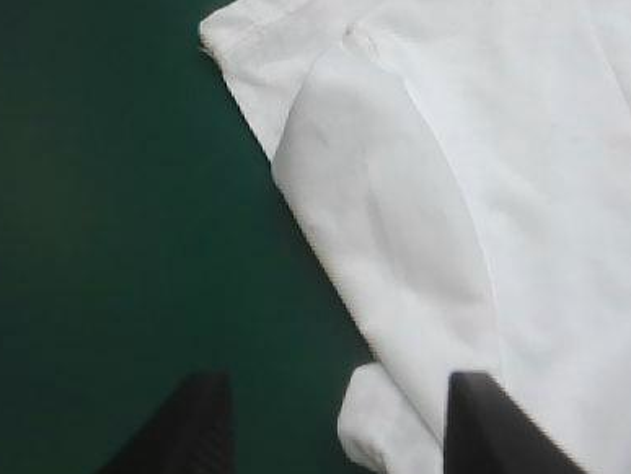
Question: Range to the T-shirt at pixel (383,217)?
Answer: The range from the camera to the T-shirt at pixel (383,217) is 13 in.

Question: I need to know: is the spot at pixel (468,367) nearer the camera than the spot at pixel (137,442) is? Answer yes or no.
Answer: no

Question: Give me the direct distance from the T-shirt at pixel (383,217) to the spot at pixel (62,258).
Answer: Taking depth into account, the T-shirt at pixel (383,217) and the spot at pixel (62,258) are 6 in apart.

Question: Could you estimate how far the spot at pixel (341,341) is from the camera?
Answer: The spot at pixel (341,341) sits 13 in from the camera.

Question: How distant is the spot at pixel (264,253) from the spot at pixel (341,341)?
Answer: A straight line from the spot at pixel (341,341) to the spot at pixel (264,253) would be 2 in long.

